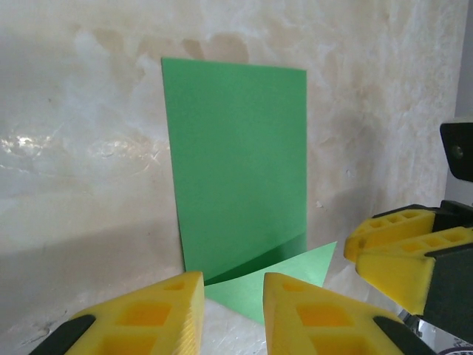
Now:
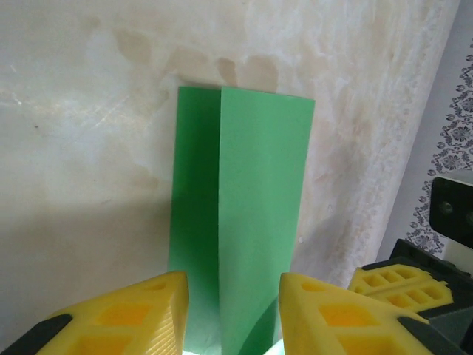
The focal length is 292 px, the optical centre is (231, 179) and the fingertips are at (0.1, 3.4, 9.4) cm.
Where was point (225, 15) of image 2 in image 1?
[180, 5]
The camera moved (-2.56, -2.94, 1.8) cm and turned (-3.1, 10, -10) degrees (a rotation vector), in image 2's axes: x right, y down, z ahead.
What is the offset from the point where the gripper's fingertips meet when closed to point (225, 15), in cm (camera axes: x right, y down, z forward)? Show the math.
Match in image 1: (180, 5)
Lens distortion: small
With the camera's turn undone = (180, 5) rotated by (3.1, -10, 10) degrees = (158, -36)
Disparity in x = 158 - 225 = -67 px
Pixels from centre = 158 - 231 = -73 px
Depth = (focal length · move right - pixels from centre · move ahead) / disparity = (292 · (-2.56) - (-73) · 1.8) / (-67) = (-747.52 - (-131.4)) / (-67) = -616.12 / (-67) = 9.2 cm
Right of the camera = (x - centre x) · depth / focal length = (225 - 231) · 9.2 / 292 = -0.2 cm
Down from the camera = (y - centre y) · depth / focal length = (15 - 179) · 9.2 / 292 = -5.2 cm
From the fingertips = (right, down, depth) - fingertips = (-0.2, -5.2, 9.2) - (0.1, 3.4, 9.4) = (-0.3, -8.6, -0.2) cm
If I closed now, would that point be between the fingertips? no
